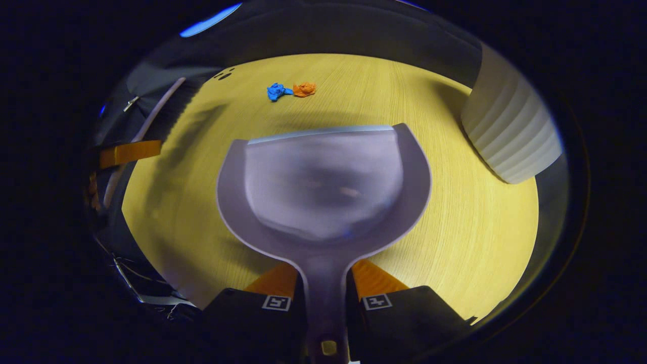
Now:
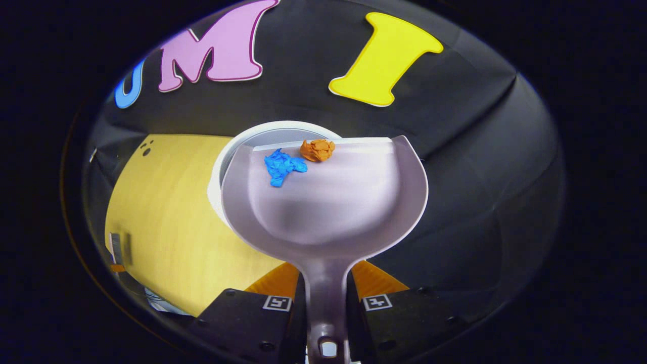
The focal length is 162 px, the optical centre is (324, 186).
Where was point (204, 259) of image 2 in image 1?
hidden
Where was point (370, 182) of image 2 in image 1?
moved
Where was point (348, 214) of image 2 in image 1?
moved
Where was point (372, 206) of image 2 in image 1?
moved
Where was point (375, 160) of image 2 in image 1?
moved
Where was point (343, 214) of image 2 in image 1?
moved
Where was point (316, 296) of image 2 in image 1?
on the gripper
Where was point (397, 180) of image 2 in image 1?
moved
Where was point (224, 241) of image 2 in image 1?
hidden
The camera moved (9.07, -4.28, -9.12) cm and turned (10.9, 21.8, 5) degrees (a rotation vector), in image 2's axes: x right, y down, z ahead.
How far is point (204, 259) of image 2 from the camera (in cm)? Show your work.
Same point in image 1: hidden, so can't triangulate
Depth ≈ 30.2 cm
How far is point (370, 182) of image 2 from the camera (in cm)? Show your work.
Same point in image 1: it moved, so can't triangulate
Depth ≈ 17.0 cm
